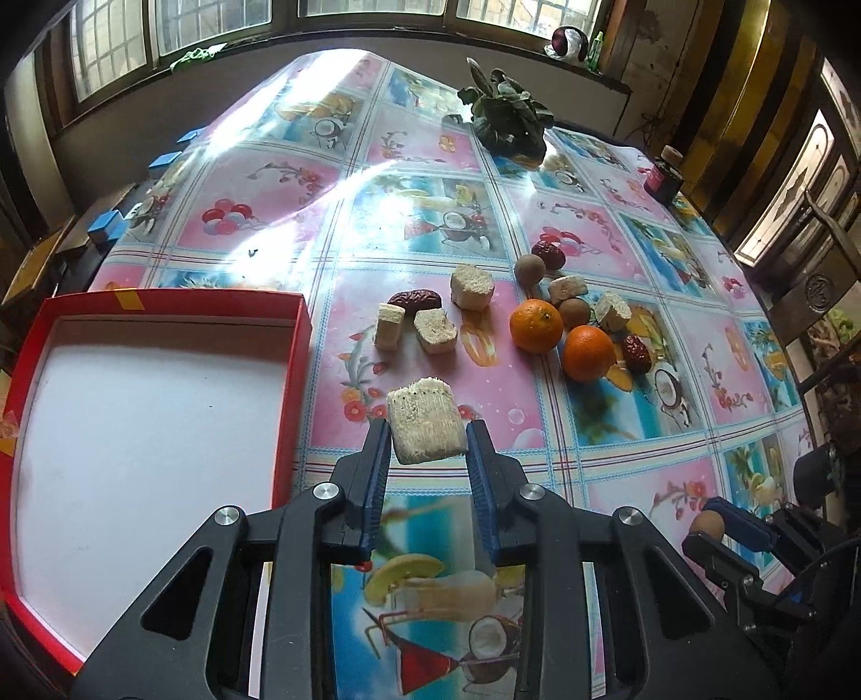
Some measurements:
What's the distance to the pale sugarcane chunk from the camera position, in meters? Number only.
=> 0.11
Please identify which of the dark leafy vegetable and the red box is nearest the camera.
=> red box
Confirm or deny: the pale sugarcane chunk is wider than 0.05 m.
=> no
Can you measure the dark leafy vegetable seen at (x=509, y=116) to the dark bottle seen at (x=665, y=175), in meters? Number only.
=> 0.26
